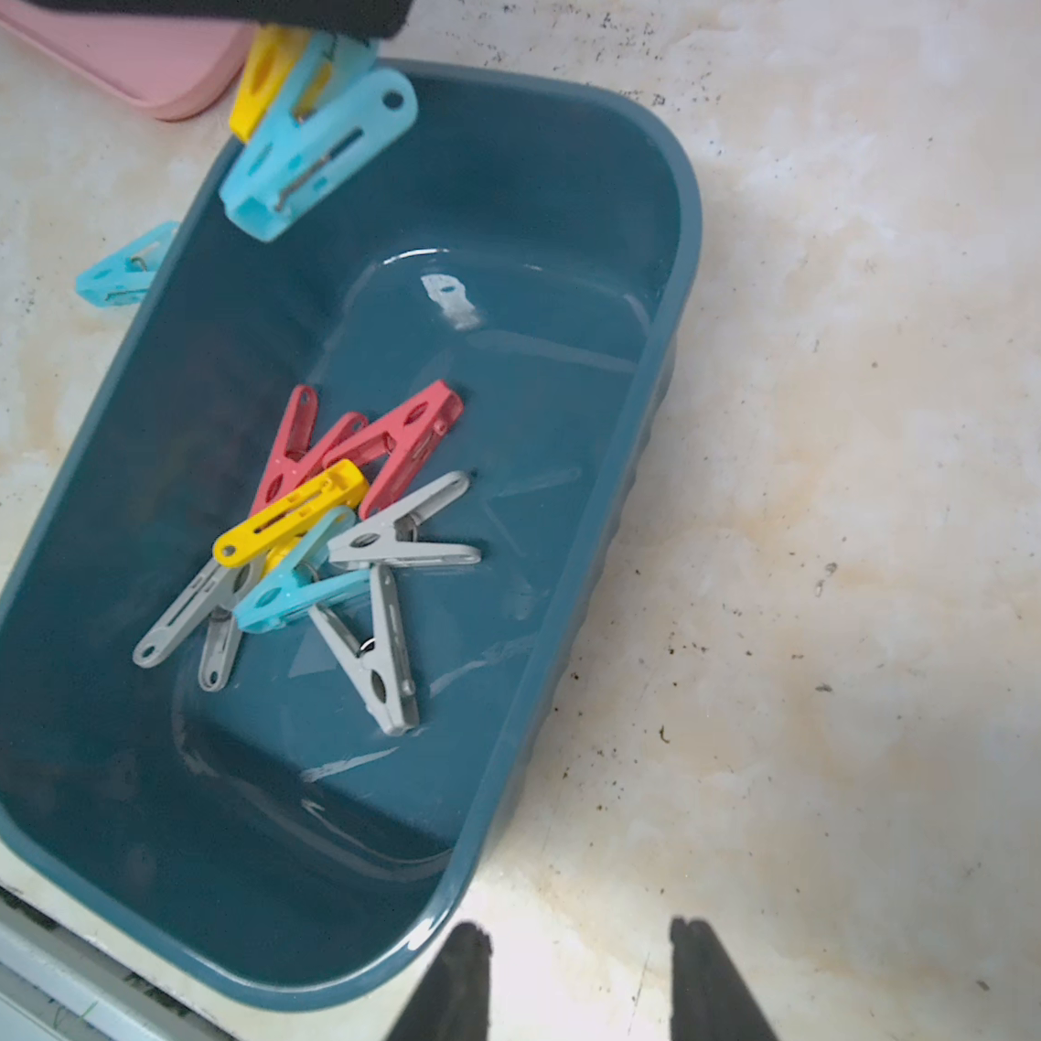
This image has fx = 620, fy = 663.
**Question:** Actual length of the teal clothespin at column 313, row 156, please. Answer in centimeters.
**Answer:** 6

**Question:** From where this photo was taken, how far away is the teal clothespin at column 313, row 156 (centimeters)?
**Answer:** 17

